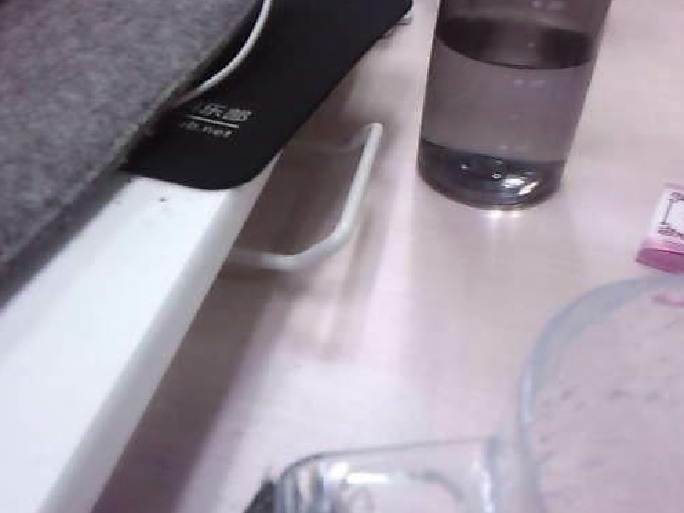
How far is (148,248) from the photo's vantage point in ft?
0.553

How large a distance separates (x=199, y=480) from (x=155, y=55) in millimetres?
142

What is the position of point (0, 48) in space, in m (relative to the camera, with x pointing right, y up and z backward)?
(-0.119, 0.073, -0.222)

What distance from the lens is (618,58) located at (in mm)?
421

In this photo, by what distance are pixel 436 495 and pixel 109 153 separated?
0.450 feet

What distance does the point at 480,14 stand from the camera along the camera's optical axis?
0.240m

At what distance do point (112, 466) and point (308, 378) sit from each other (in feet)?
0.278

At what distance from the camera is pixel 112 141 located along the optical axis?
18.8 cm

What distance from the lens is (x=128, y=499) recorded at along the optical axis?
176 mm

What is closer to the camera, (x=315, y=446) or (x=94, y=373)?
(x=94, y=373)

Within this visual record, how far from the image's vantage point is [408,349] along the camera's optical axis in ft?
0.724

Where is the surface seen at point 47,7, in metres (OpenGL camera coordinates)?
(-0.112, 0.095, -0.242)

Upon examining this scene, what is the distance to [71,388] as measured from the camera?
13.4 centimetres

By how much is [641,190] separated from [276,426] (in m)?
0.212

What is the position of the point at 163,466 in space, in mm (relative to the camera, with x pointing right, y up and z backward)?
(-52, -62, -184)

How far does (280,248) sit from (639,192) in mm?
174

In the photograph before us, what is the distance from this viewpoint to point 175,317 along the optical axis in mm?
158

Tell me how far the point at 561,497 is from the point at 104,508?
0.426ft

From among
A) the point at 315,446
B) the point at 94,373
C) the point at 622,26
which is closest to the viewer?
the point at 94,373

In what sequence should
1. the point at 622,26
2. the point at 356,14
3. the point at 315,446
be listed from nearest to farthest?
the point at 315,446 < the point at 356,14 < the point at 622,26

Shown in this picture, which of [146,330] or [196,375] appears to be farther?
[196,375]

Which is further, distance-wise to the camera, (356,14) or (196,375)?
(356,14)

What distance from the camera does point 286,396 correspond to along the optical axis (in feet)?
0.670
